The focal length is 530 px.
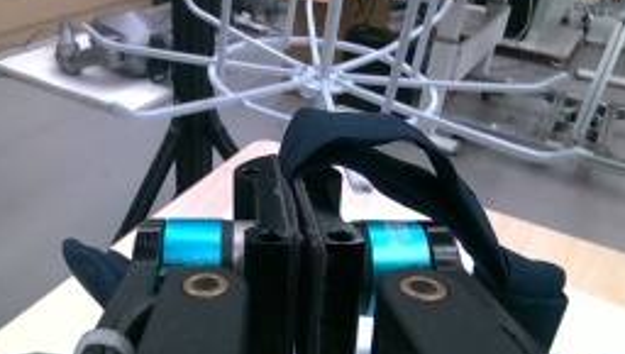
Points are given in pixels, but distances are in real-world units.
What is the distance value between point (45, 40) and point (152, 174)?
70.16 inches

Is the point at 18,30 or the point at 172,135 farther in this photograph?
the point at 18,30

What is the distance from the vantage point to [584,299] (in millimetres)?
447

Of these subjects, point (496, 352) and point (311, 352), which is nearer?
point (496, 352)

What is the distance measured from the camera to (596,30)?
11.578 feet

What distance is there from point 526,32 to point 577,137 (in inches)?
56.54

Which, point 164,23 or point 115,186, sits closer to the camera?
point 115,186

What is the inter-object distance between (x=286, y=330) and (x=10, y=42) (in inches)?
114.82

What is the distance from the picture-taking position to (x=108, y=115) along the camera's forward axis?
2005 millimetres

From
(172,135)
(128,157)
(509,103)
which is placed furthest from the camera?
(509,103)

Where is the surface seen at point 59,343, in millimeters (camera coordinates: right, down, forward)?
(-179, 118, 353)

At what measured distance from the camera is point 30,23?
2553 millimetres

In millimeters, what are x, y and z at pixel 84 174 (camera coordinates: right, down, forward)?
(-745, -8, 1643)

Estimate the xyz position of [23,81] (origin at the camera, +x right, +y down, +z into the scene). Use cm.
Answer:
(-129.3, -42.8, 220.9)

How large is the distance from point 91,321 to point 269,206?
337 millimetres

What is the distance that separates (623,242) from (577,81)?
1338 millimetres

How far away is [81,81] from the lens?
2.187 metres

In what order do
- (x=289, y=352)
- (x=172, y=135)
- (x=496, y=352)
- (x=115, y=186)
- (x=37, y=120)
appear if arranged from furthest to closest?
(x=37, y=120) → (x=115, y=186) → (x=172, y=135) → (x=289, y=352) → (x=496, y=352)

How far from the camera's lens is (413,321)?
2.65 inches

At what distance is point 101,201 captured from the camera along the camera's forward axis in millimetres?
1528

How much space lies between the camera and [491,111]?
240.3 centimetres

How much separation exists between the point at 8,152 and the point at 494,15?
1977 mm

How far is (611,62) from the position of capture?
1.894 m
